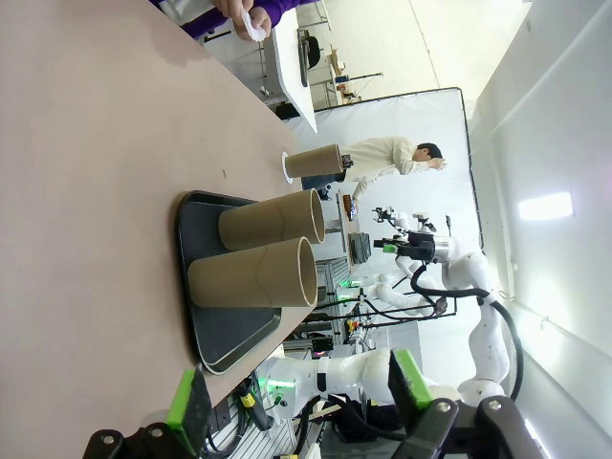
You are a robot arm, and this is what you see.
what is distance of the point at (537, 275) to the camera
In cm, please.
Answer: It's about 270 centimetres away.
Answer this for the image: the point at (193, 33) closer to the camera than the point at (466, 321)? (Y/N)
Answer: Y
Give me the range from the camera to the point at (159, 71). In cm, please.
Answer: Roughly 42 centimetres from the viewpoint.
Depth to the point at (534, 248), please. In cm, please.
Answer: It's about 280 centimetres away.
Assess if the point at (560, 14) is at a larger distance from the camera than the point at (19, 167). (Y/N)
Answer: Y
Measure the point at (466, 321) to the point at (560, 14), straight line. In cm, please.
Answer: Just about 304 centimetres.
